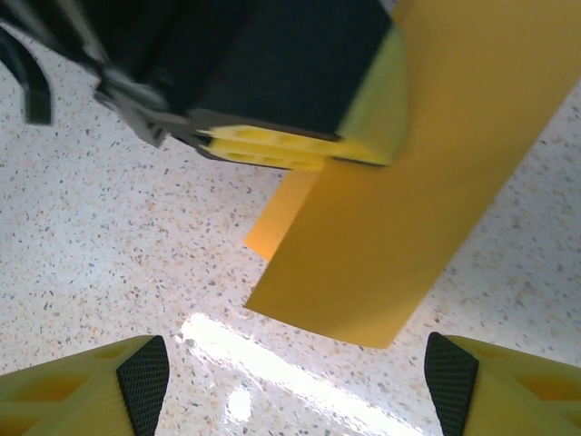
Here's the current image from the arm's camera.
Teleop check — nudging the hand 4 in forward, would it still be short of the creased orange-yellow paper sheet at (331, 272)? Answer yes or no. No.
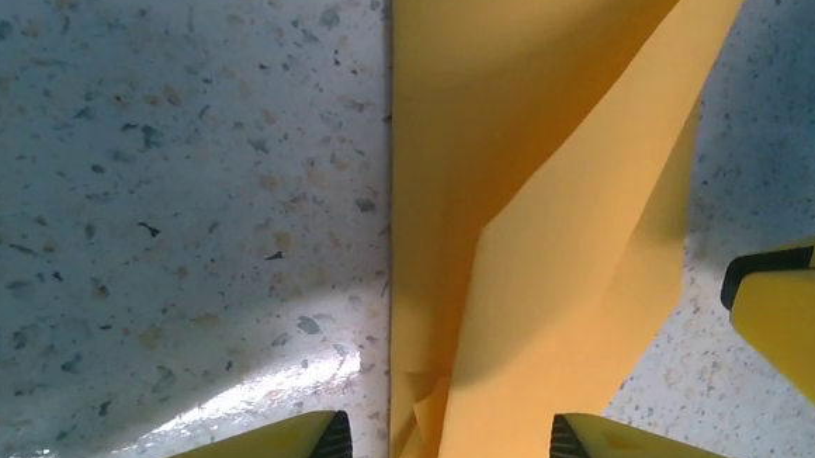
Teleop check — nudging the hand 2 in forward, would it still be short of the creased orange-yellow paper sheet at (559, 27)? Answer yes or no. Yes.
